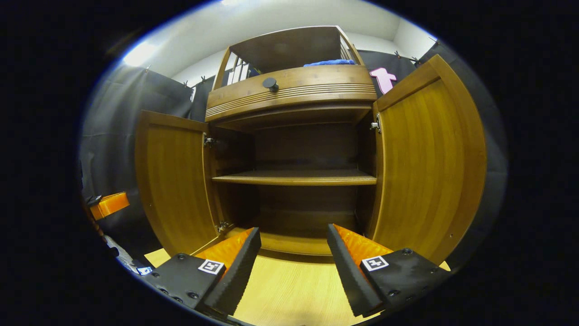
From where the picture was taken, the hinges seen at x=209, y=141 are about 18.4 inches away.
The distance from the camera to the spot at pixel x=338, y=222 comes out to 25.6 inches.
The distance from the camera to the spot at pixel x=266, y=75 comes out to 15.6 inches.
